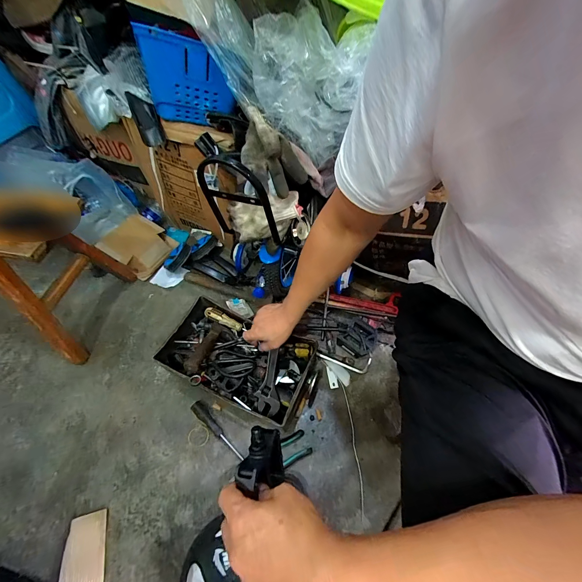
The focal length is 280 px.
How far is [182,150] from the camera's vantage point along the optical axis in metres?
0.709

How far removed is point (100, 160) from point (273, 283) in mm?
832

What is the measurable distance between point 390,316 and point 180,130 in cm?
73.6

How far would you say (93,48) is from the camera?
0.644 metres

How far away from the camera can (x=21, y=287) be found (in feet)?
1.987

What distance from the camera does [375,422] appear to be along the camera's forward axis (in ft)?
2.245

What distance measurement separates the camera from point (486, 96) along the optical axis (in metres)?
0.148

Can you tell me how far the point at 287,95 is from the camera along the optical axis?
0.544 m

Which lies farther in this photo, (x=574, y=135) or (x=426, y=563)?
(x=426, y=563)

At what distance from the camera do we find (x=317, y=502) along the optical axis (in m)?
0.596

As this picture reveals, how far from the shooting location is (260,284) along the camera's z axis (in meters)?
0.851

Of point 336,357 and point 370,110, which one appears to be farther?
point 336,357

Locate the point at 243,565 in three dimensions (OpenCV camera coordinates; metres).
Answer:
(-0.042, 0.241, 0.244)

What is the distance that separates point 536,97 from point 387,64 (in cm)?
9.3

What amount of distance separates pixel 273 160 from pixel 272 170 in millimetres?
18

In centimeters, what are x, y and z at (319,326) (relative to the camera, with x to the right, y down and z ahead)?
(8.3, 10.4, 82.1)

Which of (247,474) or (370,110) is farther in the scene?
(247,474)

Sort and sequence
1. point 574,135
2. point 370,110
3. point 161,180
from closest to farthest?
point 574,135
point 370,110
point 161,180

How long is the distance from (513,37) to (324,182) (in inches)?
19.70

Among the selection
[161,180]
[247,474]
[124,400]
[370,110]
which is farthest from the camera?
[161,180]

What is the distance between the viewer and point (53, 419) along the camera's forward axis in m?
0.712

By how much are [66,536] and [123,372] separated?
342mm

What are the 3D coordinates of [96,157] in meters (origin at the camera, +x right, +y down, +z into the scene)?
(-0.704, -0.481, 1.003)
